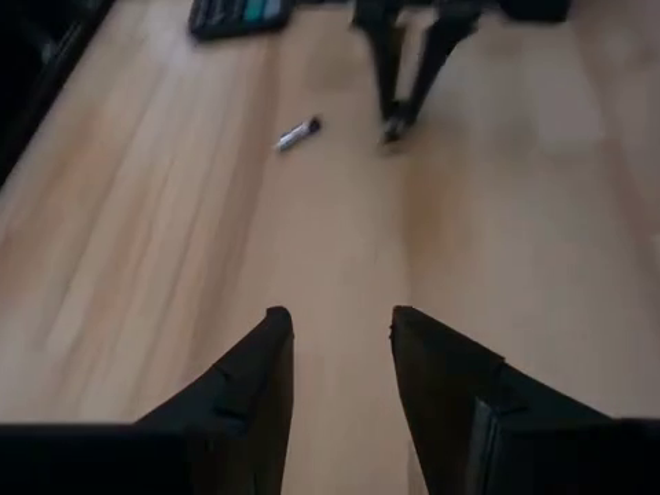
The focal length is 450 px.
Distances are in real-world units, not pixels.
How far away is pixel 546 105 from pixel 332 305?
0.22 metres

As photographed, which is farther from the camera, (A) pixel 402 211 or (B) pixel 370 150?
(B) pixel 370 150

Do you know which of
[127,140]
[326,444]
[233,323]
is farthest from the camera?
[127,140]

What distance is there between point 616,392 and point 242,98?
36.0 centimetres

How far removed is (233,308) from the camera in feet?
0.96

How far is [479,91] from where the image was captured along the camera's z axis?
0.36m

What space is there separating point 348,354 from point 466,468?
0.20 metres

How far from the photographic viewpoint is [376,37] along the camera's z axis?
0.32 meters

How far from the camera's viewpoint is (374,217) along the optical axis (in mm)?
314

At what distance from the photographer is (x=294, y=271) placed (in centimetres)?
30.2

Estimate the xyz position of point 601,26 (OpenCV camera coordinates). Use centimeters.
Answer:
(22.0, -18.0, 38.0)

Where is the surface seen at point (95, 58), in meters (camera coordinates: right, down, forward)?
(-0.281, -0.227, 0.510)

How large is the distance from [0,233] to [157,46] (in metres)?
0.27

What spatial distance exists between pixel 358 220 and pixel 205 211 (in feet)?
0.40

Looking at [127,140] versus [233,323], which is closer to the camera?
[233,323]

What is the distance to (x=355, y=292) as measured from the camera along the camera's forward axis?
28.6 centimetres

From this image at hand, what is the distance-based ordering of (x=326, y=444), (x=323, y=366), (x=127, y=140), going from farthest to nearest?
(x=127, y=140)
(x=323, y=366)
(x=326, y=444)

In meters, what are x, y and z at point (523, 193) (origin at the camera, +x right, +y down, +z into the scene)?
(0.127, -0.036, 0.306)

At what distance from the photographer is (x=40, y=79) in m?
0.48

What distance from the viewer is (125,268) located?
32.8cm

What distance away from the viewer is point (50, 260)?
34.7 cm

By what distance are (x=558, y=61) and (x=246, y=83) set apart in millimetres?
269

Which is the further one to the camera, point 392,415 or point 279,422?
point 392,415
